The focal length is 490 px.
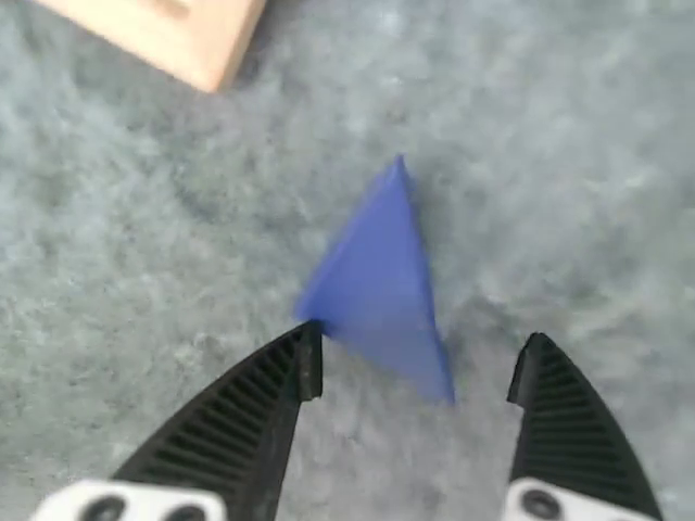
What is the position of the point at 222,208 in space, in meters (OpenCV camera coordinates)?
(-0.033, -0.013, 0.118)

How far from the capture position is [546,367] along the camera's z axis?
0.362 feet

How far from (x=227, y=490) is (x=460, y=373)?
0.075m

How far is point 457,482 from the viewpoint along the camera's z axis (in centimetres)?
15.0

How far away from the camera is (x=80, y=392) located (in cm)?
14.6

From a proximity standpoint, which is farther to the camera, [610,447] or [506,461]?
[506,461]

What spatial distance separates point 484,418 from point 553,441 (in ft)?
0.165

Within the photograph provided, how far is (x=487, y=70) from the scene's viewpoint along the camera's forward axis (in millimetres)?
99

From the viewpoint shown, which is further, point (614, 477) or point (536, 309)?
point (536, 309)

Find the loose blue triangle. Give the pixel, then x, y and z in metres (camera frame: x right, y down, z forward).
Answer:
[380, 288], at (0.006, 0.007, 0.117)

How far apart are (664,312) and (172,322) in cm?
12.6

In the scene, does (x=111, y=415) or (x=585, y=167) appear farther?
(x=111, y=415)

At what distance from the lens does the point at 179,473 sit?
0.257 feet

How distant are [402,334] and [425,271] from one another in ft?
0.058

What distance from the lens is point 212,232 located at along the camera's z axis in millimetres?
121

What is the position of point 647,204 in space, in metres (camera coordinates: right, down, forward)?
(0.064, -0.013, 0.109)

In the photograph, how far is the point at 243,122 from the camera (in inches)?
4.28

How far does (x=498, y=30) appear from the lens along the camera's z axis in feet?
0.315
